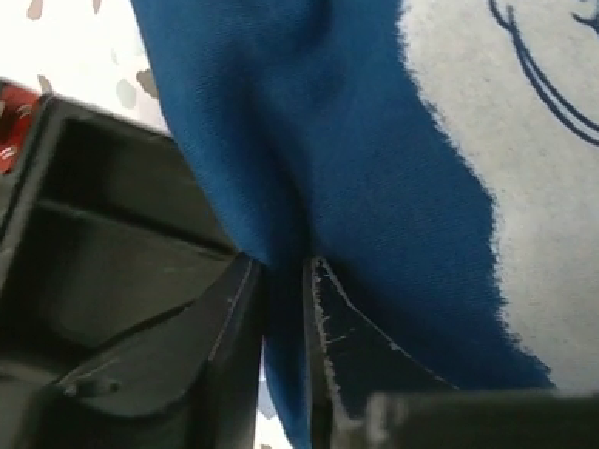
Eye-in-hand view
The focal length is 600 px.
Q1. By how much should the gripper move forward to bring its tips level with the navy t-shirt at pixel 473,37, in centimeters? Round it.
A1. 3

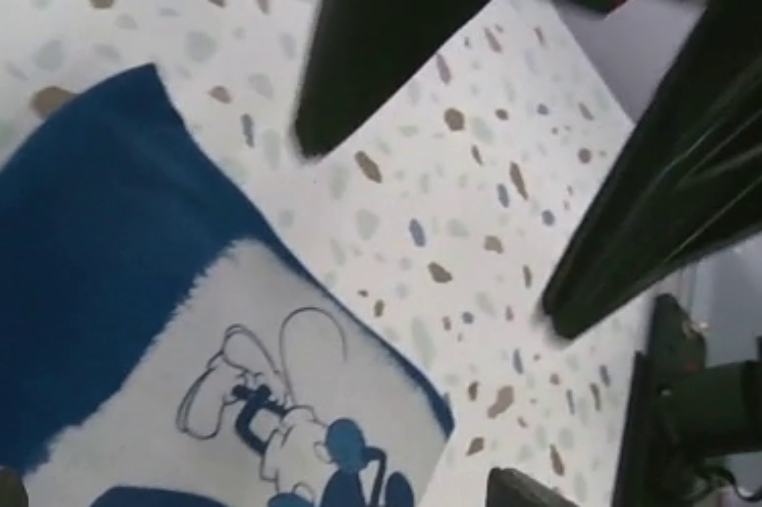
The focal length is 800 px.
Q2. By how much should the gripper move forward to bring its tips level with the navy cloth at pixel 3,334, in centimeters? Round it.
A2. 9

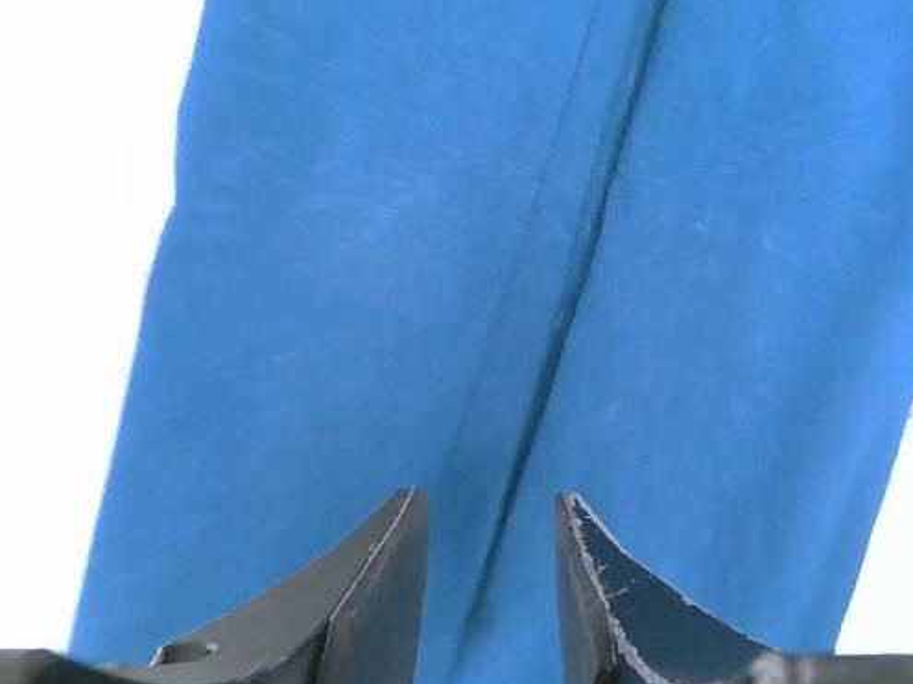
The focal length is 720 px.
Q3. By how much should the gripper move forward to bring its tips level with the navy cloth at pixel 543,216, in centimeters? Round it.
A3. 5

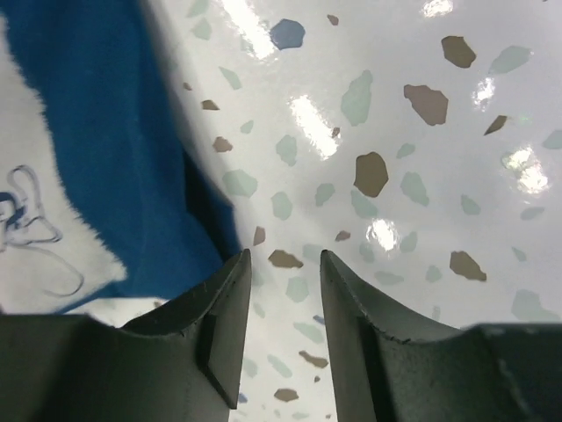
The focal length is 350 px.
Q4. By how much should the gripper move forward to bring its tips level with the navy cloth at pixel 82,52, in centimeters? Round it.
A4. 7

